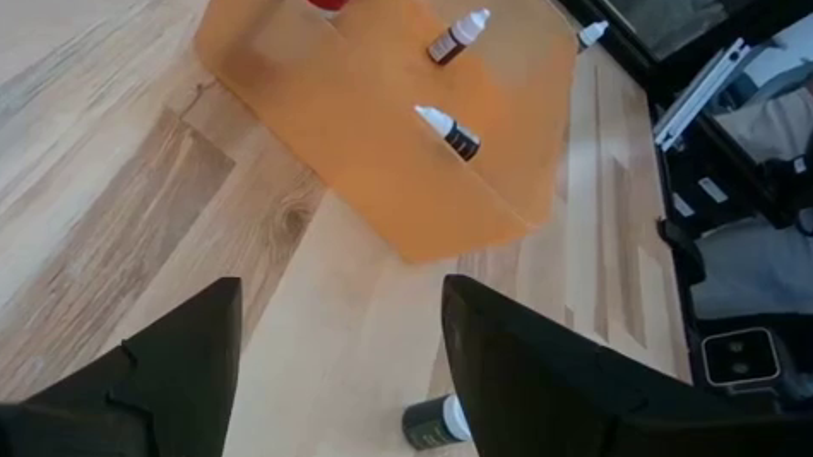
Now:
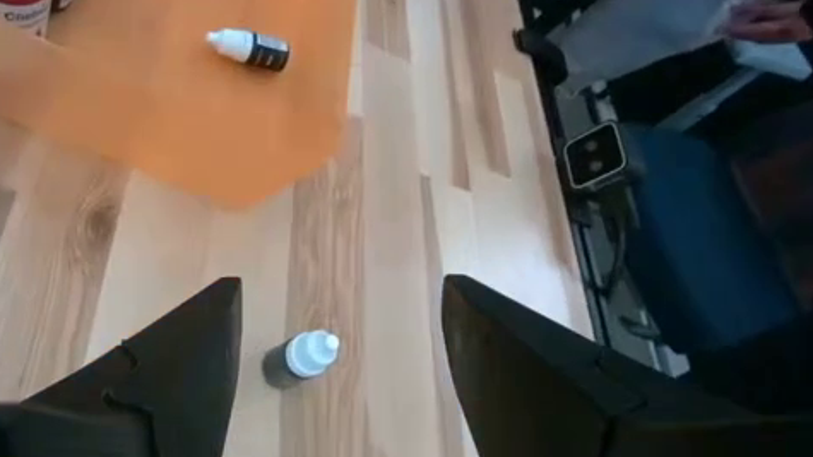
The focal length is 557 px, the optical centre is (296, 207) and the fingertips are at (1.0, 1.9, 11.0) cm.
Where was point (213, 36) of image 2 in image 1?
[420, 109]
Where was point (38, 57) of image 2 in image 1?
[319, 45]
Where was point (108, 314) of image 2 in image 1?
[280, 301]
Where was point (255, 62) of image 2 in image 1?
[451, 142]
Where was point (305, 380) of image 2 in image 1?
[445, 445]
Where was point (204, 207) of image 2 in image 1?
[385, 245]
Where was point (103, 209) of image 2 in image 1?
[299, 211]
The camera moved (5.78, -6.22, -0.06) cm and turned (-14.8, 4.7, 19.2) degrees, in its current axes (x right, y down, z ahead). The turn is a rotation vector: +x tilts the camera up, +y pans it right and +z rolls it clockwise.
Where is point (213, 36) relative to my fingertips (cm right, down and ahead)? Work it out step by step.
Same point in image 1: (420, 109)
Lens distortion: small
Corrected for the turn = (420, 109) rotated by (14.8, -4.7, -19.2) degrees = (315, -77)
Disparity in y = -77 - 36 = -113 px
Pixels from centre = -77 - 207 = -284 px
Depth = (focal length × move down - pixels from centre × move ahead) / disparity = (557 × (-6.22) - (-284) × (-0.06)) / (-113) = (-3464.54 - 17.04) / (-113) = -3481.58 / (-113) = 30.8 cm
Right of the camera = (x - centre x) × depth / focal length = (213 - 296) × 30.8 / 557 = -4.6 cm
Down from the camera = (y - centre y) × depth / focal length = (36 - 207) × 30.8 / 557 = -9.5 cm
Offset = (right, down, depth) - fingertips = (-4.6, -9.5, 30.8) - (1.0, 1.9, 11.0) = (-5.6, -11.4, 19.8) cm
Between the fingers? no
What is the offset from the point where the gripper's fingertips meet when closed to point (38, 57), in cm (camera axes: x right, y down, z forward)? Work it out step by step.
Same point in image 1: (319, 45)
Lens distortion: small
Corrected for the turn = (319, 45) rotated by (14.8, -4.7, -19.2) degrees = (186, -116)
Disparity in y = -116 - 57 = -173 px
Pixels from centre = -116 - 207 = -323 px
Depth = (focal length × move down - pixels from centre × move ahead) / disparity = (557 × (-6.22) - (-323) × (-0.06)) / (-173) = (-3464.54 - 19.38) / (-173) = -3483.92 / (-173) = 20.1 cm
Right of the camera = (x - centre x) × depth / focal length = (38 - 296) × 20.1 / 557 = -9.3 cm
Down from the camera = (y - centre y) × depth / focal length = (57 - 207) × 20.1 / 557 = -5.4 cm
Offset = (right, down, depth) - fingertips = (-9.3, -5.4, 20.1) - (1.0, 1.9, 11.0) = (-10.3, -7.3, 9.1) cm
Between the fingers? no
